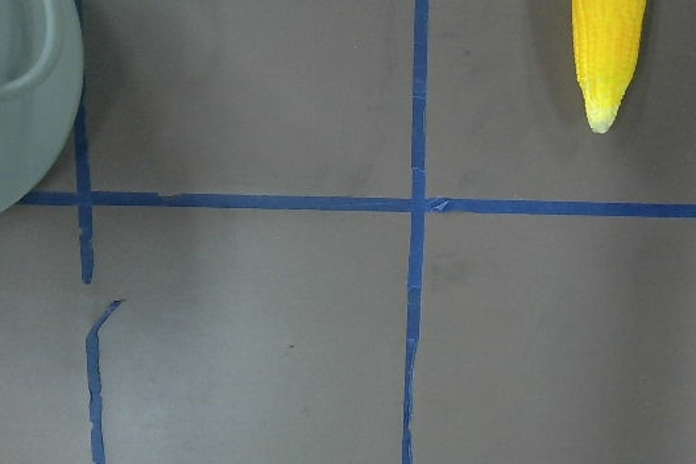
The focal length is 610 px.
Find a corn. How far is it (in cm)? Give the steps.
Location: (605, 12)
Opposite edges: (575, 59), (636, 59)
Size in the image = 636 - 575 = 61 px
True size: about 3.9 cm
Distance from the camera = focal length * true size / size in the image = 610 * 3.9 / 61 = 39.0 cm
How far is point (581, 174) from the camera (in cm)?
45.2
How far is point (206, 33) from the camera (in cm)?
42.8
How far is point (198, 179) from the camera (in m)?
0.45
